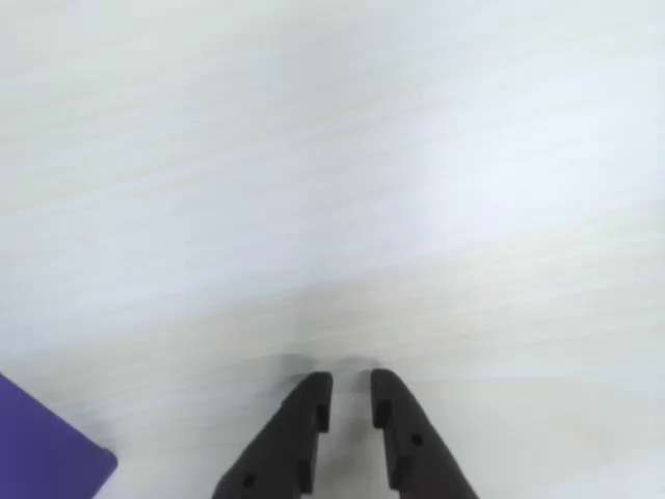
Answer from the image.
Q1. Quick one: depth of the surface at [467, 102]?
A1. 11.5 centimeters

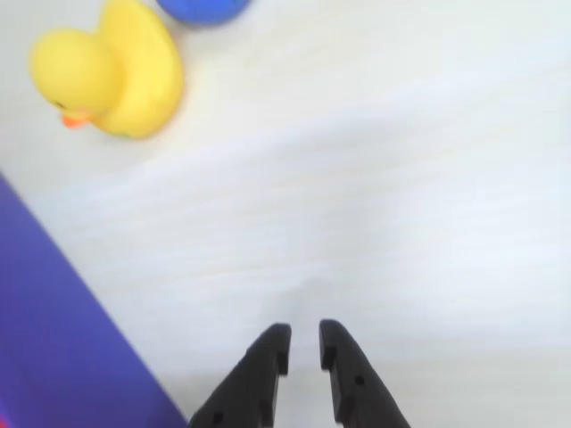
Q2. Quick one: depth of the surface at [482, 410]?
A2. 13.8 centimeters

